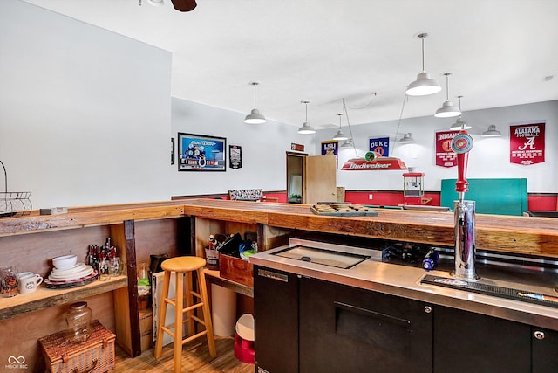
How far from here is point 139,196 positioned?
9.70 feet

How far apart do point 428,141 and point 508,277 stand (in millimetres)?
5998

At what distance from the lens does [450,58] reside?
3316mm

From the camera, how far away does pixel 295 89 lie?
176 inches

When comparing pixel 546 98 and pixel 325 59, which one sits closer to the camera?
pixel 325 59

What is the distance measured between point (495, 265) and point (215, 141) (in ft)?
15.6

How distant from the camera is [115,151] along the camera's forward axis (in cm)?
277

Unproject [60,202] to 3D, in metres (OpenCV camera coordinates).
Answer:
(-1.76, 0.13, 2.45)

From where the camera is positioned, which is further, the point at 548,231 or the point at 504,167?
the point at 504,167

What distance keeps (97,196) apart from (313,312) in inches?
87.5

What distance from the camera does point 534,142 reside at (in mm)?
5492

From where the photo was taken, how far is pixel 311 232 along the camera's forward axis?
1927 mm

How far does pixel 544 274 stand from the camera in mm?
1195

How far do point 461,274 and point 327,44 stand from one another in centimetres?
254

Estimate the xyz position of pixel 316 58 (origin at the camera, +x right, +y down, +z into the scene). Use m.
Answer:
(0.42, -1.40, 3.33)

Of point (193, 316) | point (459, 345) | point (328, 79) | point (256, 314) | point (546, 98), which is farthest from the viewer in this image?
point (546, 98)

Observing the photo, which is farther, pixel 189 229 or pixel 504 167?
pixel 504 167

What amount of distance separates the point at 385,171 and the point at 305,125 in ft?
8.91

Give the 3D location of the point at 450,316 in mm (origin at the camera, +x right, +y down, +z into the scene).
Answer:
(586, 444, 1038)

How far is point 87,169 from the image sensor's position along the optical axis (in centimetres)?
260

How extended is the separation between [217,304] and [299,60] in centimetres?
264

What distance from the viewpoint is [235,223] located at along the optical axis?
2.38 m

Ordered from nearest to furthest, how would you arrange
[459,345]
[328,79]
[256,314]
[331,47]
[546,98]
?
1. [459,345]
2. [256,314]
3. [331,47]
4. [328,79]
5. [546,98]
